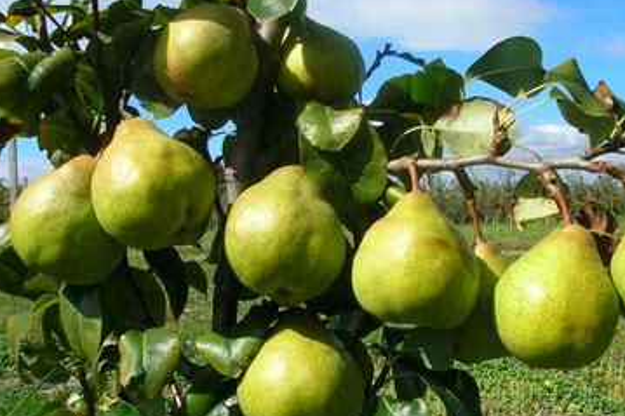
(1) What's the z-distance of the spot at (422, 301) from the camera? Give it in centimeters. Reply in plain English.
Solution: Along the camera's viewing axis, the spot at (422, 301) is 82.6 centimeters out.
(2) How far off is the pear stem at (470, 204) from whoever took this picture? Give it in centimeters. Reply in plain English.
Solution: The pear stem at (470, 204) is at a depth of 91.9 centimeters.
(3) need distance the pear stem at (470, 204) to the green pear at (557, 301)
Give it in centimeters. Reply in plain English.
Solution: The vector from the pear stem at (470, 204) to the green pear at (557, 301) has a length of 12.3 centimeters.
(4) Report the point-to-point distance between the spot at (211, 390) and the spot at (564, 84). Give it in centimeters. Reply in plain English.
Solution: The 3D distance between the spot at (211, 390) and the spot at (564, 84) comes to 32.4 centimeters.
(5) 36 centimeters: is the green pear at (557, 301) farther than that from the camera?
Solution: yes
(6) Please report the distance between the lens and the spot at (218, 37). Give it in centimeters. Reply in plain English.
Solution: The range from the camera to the spot at (218, 37) is 89.7 centimeters.
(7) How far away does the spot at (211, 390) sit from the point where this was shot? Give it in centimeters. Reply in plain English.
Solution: Along the camera's viewing axis, the spot at (211, 390) is 94.4 centimeters out.
